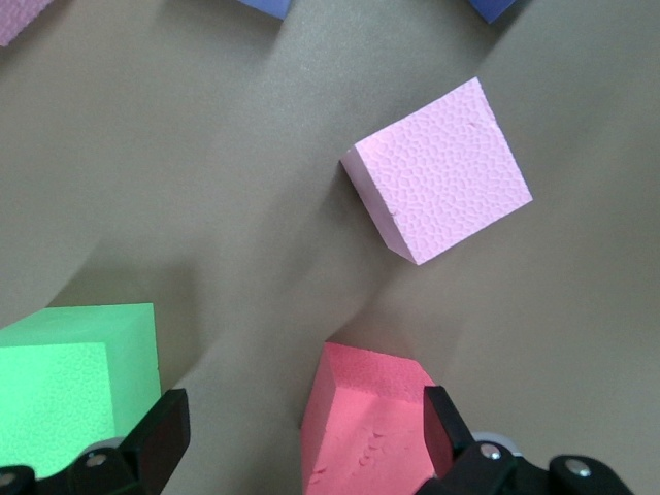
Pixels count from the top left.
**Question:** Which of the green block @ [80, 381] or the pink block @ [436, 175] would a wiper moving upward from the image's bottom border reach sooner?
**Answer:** the green block

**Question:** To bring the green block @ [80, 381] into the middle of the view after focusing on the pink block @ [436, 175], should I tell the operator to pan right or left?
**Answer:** left

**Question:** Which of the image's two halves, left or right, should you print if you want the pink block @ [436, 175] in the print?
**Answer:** right

